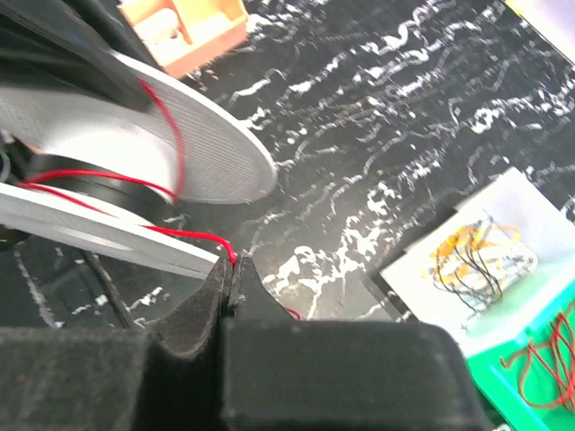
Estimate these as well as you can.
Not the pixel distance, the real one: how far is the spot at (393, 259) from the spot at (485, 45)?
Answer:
about 36.3 centimetres
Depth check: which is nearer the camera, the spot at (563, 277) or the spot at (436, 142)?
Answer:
the spot at (563, 277)
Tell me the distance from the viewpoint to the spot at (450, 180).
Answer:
about 52.2 centimetres
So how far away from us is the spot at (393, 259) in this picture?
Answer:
about 48.1 centimetres
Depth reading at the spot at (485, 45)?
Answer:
about 59.7 centimetres
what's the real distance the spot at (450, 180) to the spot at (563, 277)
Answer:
about 16.7 centimetres
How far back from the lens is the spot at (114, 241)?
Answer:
about 17.2 centimetres
